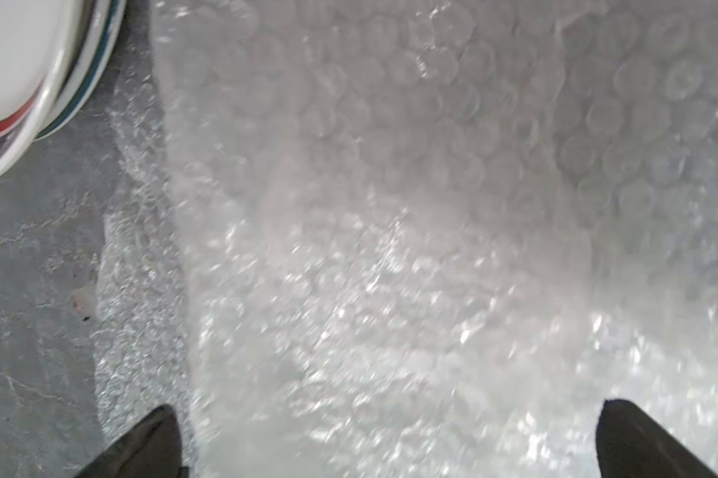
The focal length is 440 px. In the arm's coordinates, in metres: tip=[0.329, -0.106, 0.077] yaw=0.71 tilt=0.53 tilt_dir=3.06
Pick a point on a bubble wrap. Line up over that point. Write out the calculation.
Bubble wrap: pixel (591, 115)
Going straight down, the gripper lands at: (457, 335)
Offset right in the image ≈ 0.039 m
Offset up in the image ≈ 0.068 m
Image right, in the arm's axes = (cos(yaw), sin(yaw)) = (cos(0.71), sin(0.71)) = (0.758, 0.652)
Image up, in the arm's axes = (-sin(yaw), cos(yaw)) = (-0.652, 0.758)
Move = offset right * image right + offset up * image up = 0.039 * (0.758, 0.652) + 0.068 * (-0.652, 0.758) = (-0.015, 0.077) m
Goal = tip + move = (0.329, -0.106) + (-0.015, 0.077) = (0.314, -0.029) m
Length of the move = sqrt((-0.015)^2 + 0.077^2) = 0.078 m
Lined up before the move (within 0.02 m)? 0.078 >= 0.02, so no
